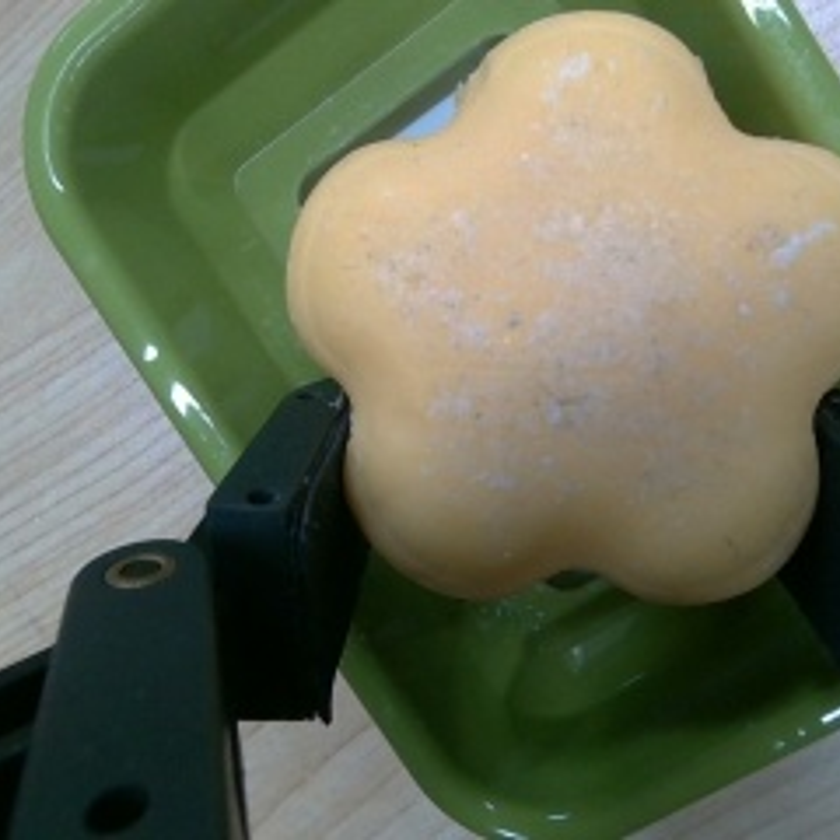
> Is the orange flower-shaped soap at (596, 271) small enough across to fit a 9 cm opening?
Yes
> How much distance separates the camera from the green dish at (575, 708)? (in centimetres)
12.2
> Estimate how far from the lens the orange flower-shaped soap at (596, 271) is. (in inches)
2.8
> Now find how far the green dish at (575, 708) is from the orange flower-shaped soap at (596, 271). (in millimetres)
79
